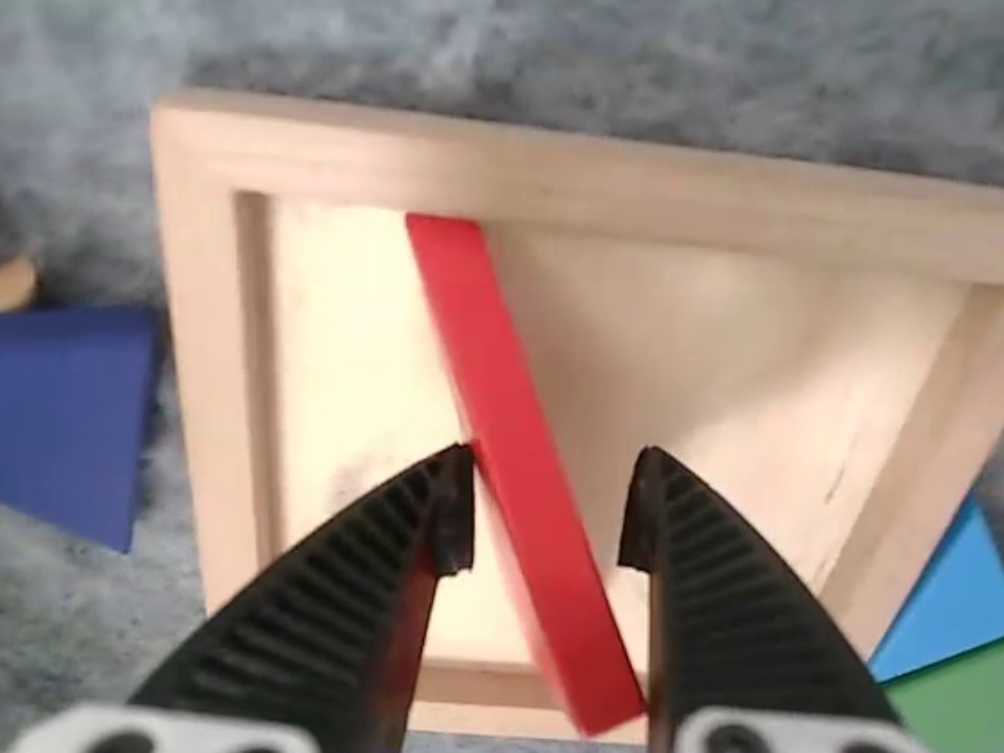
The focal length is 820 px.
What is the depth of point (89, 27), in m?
0.106
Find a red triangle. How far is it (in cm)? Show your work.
Location: (486, 343)
Edges: (434, 217), (610, 729)
Size in pixels = sqrt((610 - 434)^2 + (729 - 217)^2) = 541 px
Actual size: about 6.9 cm
Depth = focal length * actual size / size in pixels = 820 * 6.9 / 541 = 10.5 cm
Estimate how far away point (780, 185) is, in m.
0.105
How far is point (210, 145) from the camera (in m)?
0.103
